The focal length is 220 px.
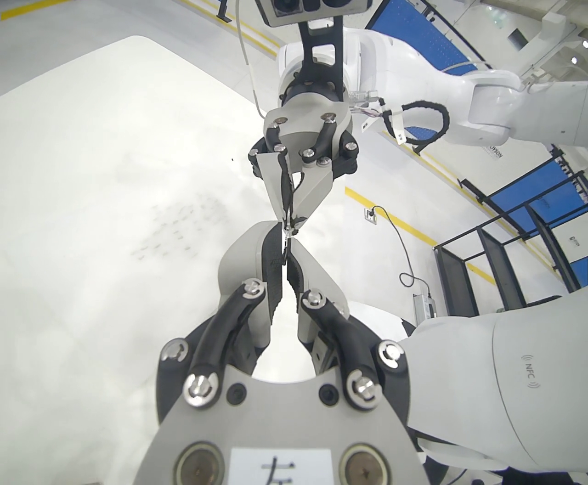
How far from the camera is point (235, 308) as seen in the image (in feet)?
0.27

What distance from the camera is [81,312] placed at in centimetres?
21.1

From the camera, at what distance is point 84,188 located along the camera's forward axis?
0.26m

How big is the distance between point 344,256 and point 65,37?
7.190 ft

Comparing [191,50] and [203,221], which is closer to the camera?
[203,221]

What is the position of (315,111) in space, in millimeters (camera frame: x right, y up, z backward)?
(24, 106, -176)

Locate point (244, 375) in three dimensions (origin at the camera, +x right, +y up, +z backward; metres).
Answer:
(-0.012, -0.040, -0.064)

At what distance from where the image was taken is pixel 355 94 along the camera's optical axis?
0.22 meters

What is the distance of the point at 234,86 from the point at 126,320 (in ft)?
6.58

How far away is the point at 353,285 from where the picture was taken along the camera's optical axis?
134.3 cm

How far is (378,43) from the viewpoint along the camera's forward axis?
21.7 centimetres

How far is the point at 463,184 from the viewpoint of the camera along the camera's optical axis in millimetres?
3381

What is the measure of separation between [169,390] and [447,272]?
7.394 ft

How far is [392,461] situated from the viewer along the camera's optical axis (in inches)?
1.91

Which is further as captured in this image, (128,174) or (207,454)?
(128,174)

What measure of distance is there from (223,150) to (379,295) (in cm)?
134.1

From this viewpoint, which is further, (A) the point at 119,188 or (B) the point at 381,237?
(B) the point at 381,237

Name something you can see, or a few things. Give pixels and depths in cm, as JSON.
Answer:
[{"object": "small silver key", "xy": [289, 228], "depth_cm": 13.9}]
